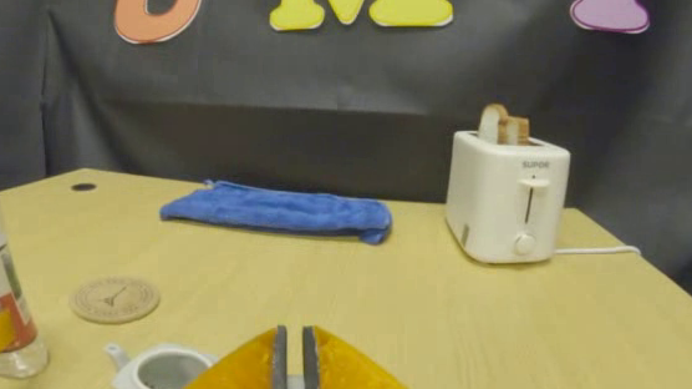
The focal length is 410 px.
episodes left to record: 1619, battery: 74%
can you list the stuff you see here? there's a toaster with bread in it, a folded blue cloth, a round coaster, a white teapot, part of a clear bottle and some orange gripper fingers on a wooden table.
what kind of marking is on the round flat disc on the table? a clock-like design with hands
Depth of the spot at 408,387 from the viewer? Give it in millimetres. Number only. 258
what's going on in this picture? a gripper with orange fingers is over a light wooden table set with a toaster, a blue cloth and a few other items, in front of a dark backdrop with colorful letters.
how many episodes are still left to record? 1619 episodes
